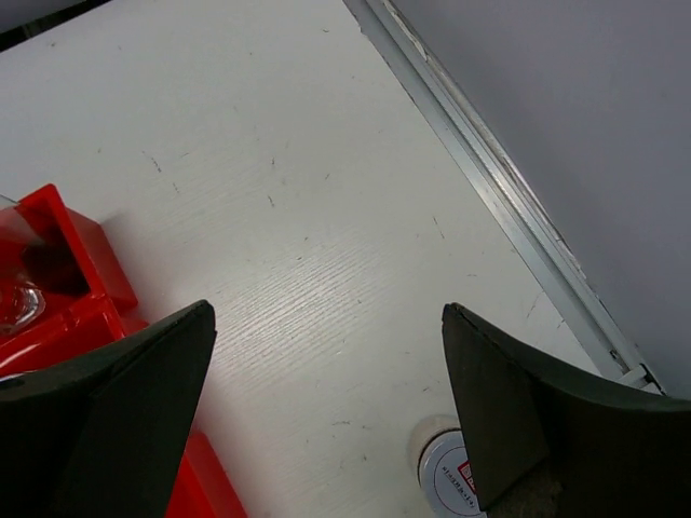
how far behind the spot at pixel <570, 79>, depth-wise, is the spot at pixel <489, 53>?
Approx. 7.1 centimetres.
Which has the larger depth value, the spot at pixel <2, 247> or the spot at pixel <134, 408>?
The spot at pixel <2, 247>.
The spot at pixel <2, 247> and the spot at pixel <570, 79>: distance?
Approx. 50.9 centimetres.
Can you measure the spot at pixel <415, 453> to the spot at pixel <489, 53>?
Approx. 38.7 centimetres.
